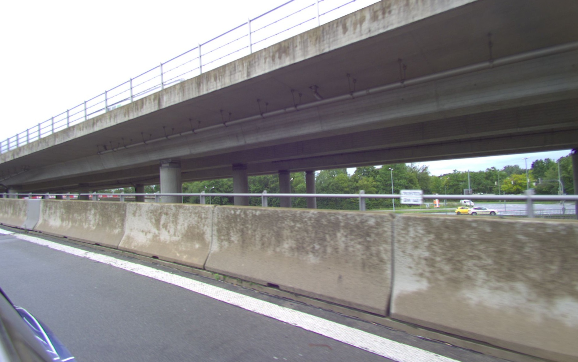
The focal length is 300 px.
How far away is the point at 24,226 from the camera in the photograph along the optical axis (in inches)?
407

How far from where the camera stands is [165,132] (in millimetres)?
15317

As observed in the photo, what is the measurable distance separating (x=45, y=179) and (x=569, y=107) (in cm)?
3779

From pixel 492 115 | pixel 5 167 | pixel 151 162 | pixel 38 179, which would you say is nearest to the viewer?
pixel 492 115

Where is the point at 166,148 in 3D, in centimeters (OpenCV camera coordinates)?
(-691, -176, 1707)

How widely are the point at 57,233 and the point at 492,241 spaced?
35354 millimetres

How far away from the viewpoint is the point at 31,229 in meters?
9.97

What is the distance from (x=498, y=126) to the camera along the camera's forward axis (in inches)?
567

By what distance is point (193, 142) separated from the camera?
617 inches

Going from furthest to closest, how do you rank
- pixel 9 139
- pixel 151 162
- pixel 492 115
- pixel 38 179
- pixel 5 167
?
pixel 38 179
pixel 5 167
pixel 9 139
pixel 151 162
pixel 492 115

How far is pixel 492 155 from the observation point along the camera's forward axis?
2795cm

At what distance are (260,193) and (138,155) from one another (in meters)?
15.5

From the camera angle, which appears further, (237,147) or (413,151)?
(413,151)

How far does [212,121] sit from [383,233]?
1228 inches

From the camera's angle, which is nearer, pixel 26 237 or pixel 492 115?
pixel 26 237

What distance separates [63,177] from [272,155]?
734 inches

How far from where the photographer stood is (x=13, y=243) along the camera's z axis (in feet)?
27.2

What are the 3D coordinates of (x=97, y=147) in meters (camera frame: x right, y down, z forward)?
(-11.81, -2.00, 18.66)

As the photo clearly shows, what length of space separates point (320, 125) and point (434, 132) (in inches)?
307

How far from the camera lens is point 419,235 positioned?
36.3 metres

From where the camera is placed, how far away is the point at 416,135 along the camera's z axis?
1645 centimetres

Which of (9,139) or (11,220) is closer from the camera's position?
(11,220)

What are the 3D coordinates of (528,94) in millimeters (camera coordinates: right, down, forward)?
(6243, -2201, 8038)
